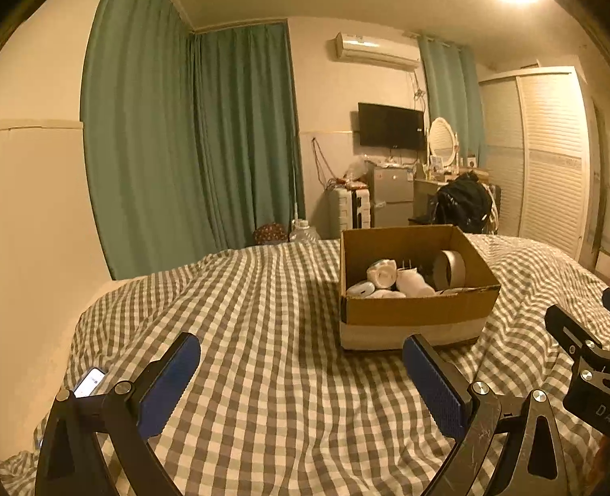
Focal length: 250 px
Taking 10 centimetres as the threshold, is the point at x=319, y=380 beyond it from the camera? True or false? true
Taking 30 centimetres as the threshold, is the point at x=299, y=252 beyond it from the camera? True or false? true
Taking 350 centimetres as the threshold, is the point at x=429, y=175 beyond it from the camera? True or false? false
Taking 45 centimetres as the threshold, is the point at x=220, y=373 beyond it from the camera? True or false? false
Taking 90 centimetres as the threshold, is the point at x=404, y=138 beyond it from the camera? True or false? true
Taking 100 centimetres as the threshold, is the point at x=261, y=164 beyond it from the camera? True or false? true
